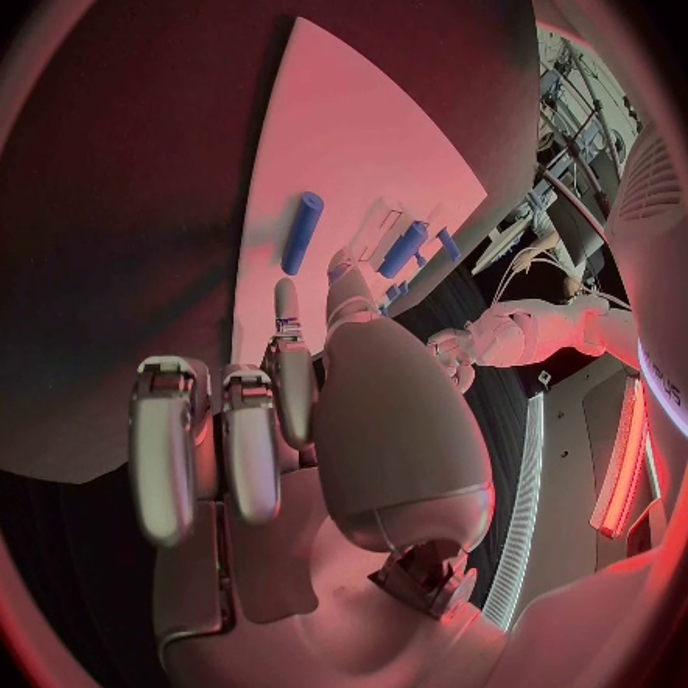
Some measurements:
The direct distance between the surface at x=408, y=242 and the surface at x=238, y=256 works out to 15.7 cm.
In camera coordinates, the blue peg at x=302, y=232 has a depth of 12.4 cm.
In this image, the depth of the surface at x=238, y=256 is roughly 12.7 cm.
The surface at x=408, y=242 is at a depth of 19.6 cm.
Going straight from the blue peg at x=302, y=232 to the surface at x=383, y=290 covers 25.5 cm.
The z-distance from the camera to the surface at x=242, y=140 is 7.4 cm.
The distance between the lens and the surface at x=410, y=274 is 38.3 cm.
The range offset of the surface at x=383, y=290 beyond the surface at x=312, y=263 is 17.6 cm.
